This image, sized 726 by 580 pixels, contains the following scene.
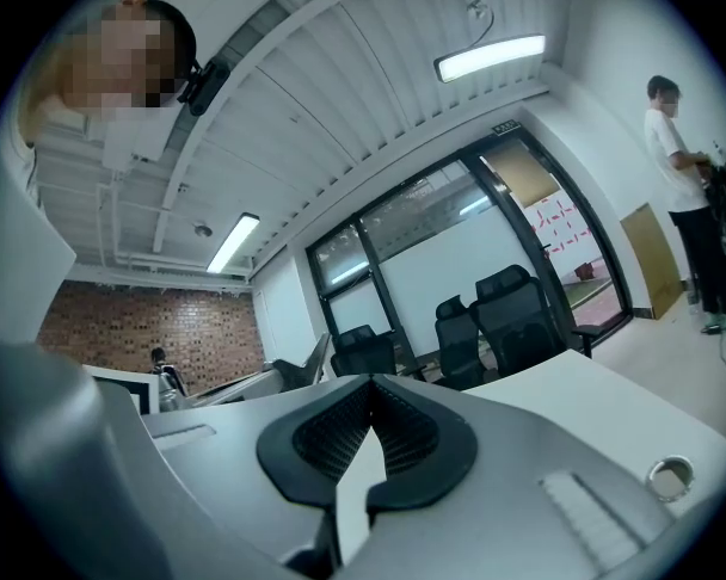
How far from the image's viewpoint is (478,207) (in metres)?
1.648

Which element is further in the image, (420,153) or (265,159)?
(420,153)

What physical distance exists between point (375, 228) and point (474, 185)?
4.276 feet

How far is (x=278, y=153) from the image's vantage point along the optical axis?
145.0 cm

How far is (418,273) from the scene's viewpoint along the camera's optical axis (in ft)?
6.382

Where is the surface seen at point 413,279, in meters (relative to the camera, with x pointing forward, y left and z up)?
(1.966, -0.566, 0.114)

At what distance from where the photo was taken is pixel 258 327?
9.433ft

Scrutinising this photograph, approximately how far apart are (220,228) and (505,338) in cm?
315.8

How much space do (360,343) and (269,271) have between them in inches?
87.93

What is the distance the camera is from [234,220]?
1979 millimetres

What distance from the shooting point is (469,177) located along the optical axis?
1.692 m

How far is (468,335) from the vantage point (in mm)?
1305

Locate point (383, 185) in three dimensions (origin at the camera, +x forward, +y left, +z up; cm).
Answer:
(206.4, -25.3, 130.9)

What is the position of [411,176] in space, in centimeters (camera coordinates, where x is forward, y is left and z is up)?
(200.7, -59.9, 144.1)

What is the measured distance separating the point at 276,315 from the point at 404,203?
2420 mm

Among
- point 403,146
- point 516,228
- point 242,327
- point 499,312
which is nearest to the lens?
point 499,312

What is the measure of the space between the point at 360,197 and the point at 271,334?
7.925 ft

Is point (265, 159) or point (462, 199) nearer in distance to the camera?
point (265, 159)

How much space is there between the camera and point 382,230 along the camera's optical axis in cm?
220.0

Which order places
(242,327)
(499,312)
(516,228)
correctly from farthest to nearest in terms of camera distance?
(242,327) > (516,228) > (499,312)

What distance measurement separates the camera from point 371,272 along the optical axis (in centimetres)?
216.5

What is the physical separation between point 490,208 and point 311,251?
2.473 metres

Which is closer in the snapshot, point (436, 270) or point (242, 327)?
point (436, 270)
